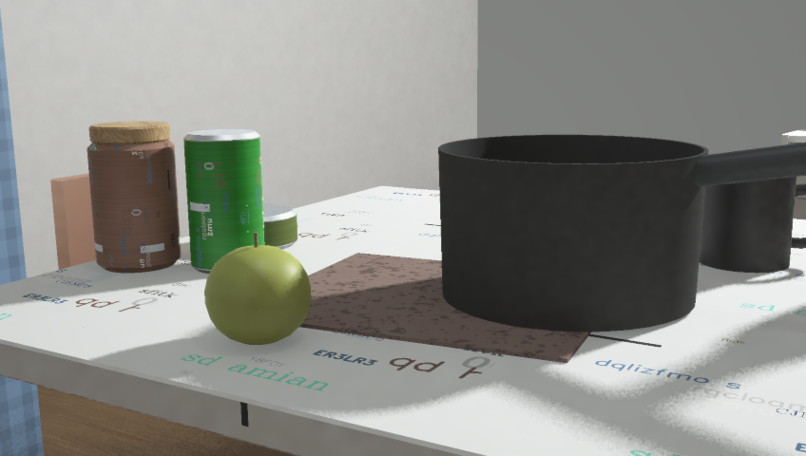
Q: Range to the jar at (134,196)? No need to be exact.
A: Close to 0.8 m.
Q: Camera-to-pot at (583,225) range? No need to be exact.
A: Somewhere near 0.6 m.
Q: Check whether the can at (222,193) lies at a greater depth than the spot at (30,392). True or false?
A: False.
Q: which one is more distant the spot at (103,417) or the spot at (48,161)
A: It's the spot at (48,161).
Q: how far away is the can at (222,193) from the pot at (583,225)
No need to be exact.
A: Estimated: 0.3 m.
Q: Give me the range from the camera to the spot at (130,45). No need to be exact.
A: The spot at (130,45) sits about 3.9 m away.
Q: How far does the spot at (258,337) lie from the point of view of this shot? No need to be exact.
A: I'd say 0.6 m.
